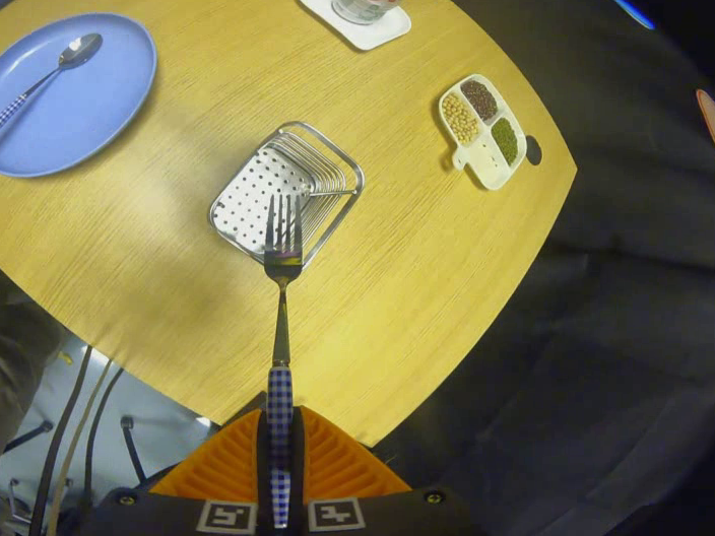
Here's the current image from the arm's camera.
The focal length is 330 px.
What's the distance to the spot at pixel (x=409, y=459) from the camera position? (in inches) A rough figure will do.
As far as I can tell, the spot at pixel (x=409, y=459) is 28 in from the camera.
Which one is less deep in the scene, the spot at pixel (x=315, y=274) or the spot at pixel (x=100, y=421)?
Measured from the camera, the closer of the spot at pixel (x=315, y=274) and the spot at pixel (x=100, y=421) is the spot at pixel (x=315, y=274).
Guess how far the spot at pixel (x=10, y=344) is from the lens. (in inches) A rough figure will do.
The spot at pixel (x=10, y=344) appears at a camera distance of 10 in.
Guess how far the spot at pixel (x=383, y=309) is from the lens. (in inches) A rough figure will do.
From the viewpoint of this photo, the spot at pixel (x=383, y=309) is 15 in away.
